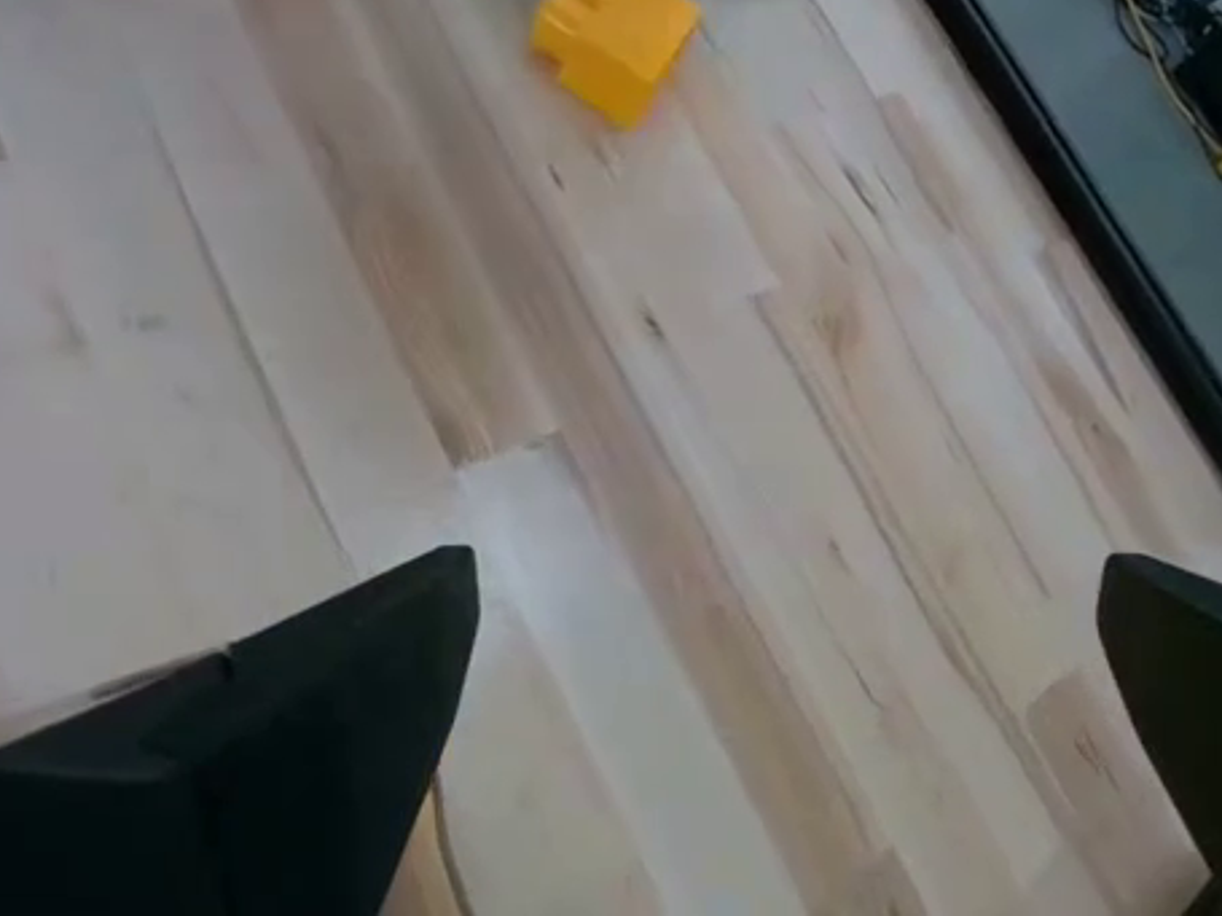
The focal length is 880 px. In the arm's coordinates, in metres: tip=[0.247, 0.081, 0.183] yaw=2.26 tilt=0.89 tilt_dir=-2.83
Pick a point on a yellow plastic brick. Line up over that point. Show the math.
Yellow plastic brick: pixel (613, 28)
Where the gripper would land: (478, 749)
Gap right in the image ≈ 0.016 m
Gap up in the image ≈ 0.295 m
Image right, in the arm's axes = (cos(yaw), sin(yaw)) = (cos(2.26), sin(2.26)) = (-0.636, 0.772)
Image up, in the arm's axes = (-sin(yaw), cos(yaw)) = (-0.772, -0.636)
Move = gap right × image right + gap up × image up = 0.016 × (-0.636, 0.772) + 0.295 × (-0.772, -0.636) = (-0.238, -0.175) m
New position = tip + move = (0.247, 0.081) + (-0.238, -0.175) = (0.009, -0.094) m
Distance to move = √((-0.238)² + (-0.175)²) = 0.295 m
Lined up before the move (within 0.02 m)? 0.295 ≥ 0.02, so no
